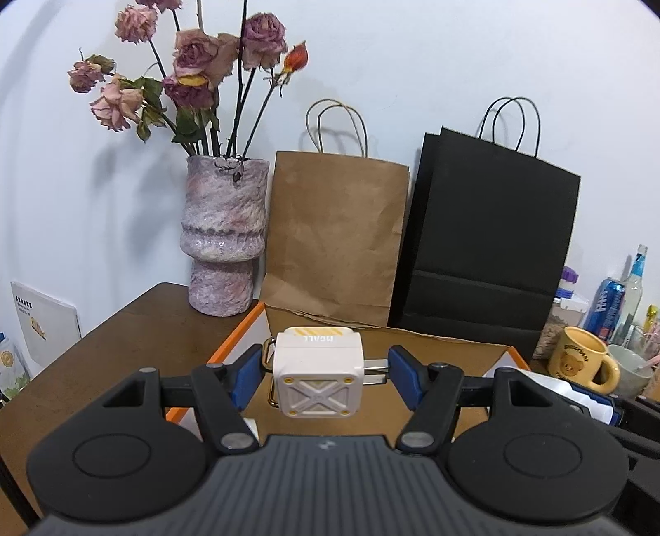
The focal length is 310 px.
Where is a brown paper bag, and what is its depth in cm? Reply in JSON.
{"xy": [338, 209], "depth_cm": 44.4}
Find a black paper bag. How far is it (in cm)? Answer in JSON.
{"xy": [482, 266], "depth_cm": 40.1}
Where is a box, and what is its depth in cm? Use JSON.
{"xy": [383, 414], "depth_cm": 31.2}
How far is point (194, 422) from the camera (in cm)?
19.5
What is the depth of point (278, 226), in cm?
47.3
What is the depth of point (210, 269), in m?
0.43
